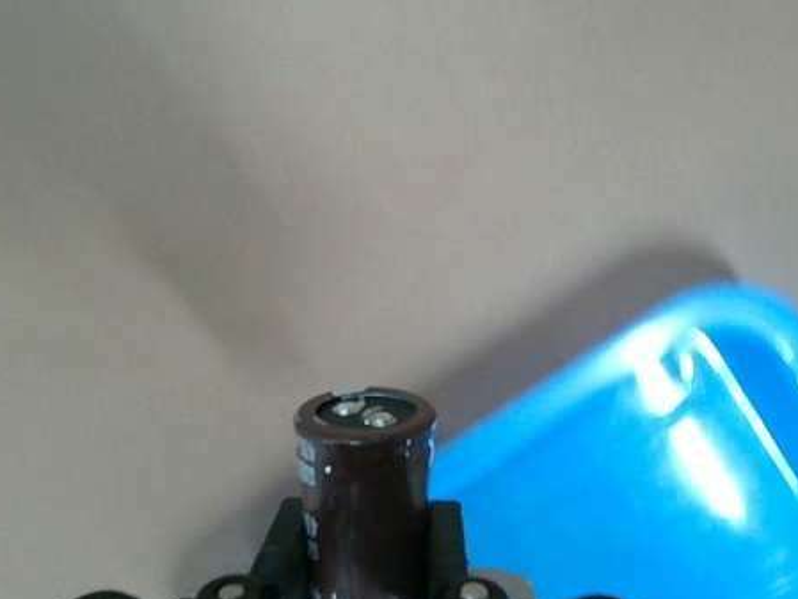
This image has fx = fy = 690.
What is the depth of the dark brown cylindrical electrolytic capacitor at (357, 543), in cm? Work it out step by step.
Actual size ≈ 2.4 cm
Opposite edges: (308, 543), (425, 543)
Size in pixels = 425 - 308 = 117 px
Distance from the camera = focal length × actual size / size in pixels = 690 × 2.4 / 117 = 14.2 cm
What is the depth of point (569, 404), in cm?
23.2
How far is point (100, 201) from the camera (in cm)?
24.7
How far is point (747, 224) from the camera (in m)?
0.251
